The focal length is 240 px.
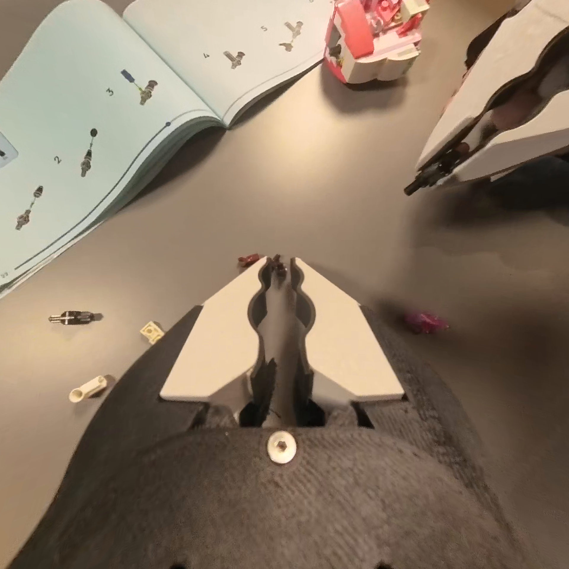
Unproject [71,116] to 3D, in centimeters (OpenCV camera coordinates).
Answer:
(-14.2, -11.2, 16.0)

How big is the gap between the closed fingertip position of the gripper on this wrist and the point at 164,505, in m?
0.124

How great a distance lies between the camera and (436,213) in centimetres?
17.7

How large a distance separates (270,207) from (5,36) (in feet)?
0.787

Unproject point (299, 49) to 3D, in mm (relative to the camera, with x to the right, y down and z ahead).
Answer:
(12, -190, 193)

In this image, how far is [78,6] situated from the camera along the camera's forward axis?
0.532ft

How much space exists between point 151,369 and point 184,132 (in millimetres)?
153

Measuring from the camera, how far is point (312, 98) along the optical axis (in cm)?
18.8

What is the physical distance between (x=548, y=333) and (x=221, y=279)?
0.748 ft

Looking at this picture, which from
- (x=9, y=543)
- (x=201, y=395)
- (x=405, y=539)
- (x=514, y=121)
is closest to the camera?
(x=405, y=539)

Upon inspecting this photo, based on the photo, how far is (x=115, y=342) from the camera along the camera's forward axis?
0.147 m

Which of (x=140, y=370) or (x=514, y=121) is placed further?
(x=514, y=121)

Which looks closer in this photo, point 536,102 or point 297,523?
point 297,523

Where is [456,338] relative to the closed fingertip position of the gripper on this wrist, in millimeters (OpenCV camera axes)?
(116, 51, 9)

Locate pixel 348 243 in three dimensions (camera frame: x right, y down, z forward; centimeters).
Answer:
(4.5, -2.9, 16.9)

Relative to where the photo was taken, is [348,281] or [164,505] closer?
[164,505]

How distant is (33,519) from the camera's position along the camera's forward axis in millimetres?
128

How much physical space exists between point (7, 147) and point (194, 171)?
0.126 m

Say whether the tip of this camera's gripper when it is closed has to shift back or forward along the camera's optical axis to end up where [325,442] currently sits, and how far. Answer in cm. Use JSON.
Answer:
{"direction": "back", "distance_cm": 10.1}

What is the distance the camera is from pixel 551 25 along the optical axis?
0.316ft

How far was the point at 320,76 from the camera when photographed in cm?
19.2

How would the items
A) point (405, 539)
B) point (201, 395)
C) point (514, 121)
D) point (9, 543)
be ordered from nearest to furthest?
point (405, 539), point (201, 395), point (9, 543), point (514, 121)

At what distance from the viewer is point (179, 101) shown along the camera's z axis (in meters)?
0.155

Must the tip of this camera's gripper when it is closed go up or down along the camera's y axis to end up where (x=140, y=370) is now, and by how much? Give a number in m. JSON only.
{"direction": "down", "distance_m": 0.040}

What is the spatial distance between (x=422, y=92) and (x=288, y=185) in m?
0.141

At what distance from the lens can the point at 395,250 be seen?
6.68 inches
